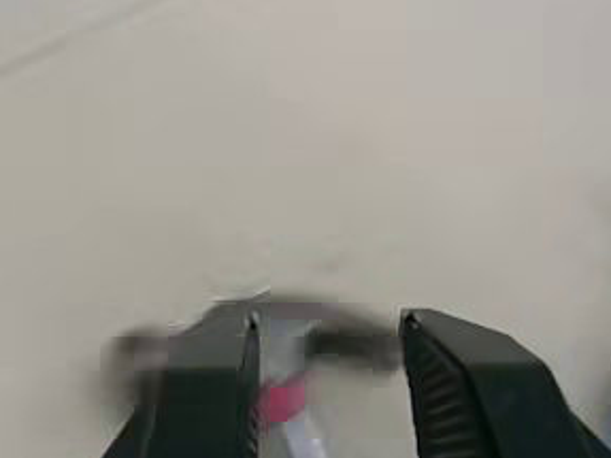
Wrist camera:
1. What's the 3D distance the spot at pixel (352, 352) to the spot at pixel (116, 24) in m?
0.148m
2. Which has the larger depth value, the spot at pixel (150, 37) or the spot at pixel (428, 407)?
the spot at pixel (150, 37)
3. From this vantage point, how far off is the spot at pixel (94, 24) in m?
0.284m
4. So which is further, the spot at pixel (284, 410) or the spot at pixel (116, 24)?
the spot at pixel (116, 24)
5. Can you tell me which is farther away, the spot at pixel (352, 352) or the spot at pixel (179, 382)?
the spot at pixel (352, 352)
